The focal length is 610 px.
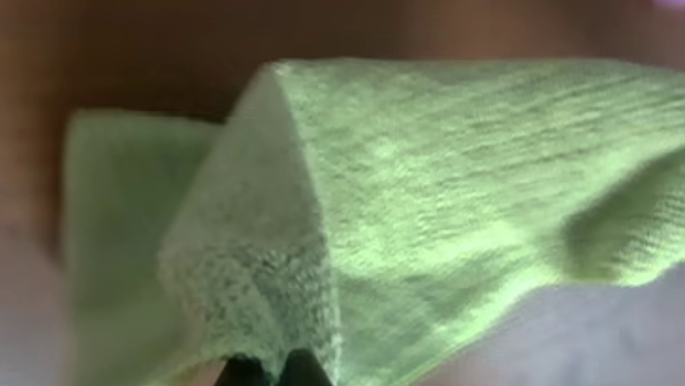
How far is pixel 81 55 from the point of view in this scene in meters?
0.256

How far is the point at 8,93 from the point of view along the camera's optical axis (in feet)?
0.784

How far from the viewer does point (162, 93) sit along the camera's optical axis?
28.0 centimetres

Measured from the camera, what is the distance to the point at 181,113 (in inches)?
11.31

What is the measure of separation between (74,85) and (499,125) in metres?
0.177

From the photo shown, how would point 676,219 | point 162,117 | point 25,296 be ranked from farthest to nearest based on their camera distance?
point 162,117 > point 25,296 > point 676,219

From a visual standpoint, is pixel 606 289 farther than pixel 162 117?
Yes

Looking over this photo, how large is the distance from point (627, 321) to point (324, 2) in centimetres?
38.6

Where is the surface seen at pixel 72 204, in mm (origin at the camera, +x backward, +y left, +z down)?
(-259, 120, 5)

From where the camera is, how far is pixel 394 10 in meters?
0.360

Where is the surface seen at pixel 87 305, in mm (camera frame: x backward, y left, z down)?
(-268, 116, 52)

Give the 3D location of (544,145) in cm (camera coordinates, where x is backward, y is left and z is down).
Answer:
(-20.4, -6.3, -1.5)

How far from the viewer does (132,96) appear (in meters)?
0.272

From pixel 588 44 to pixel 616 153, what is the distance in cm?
30.7

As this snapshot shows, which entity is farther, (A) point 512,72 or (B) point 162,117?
(B) point 162,117

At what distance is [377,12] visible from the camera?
353 millimetres

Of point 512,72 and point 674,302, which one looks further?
point 674,302

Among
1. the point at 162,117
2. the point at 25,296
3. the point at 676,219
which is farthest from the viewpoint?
the point at 162,117

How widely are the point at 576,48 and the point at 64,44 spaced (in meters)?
0.365

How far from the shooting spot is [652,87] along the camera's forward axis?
19.6 cm

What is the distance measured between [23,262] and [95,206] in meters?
0.039

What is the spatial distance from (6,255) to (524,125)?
0.211 metres

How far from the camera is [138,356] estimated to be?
26.8 cm
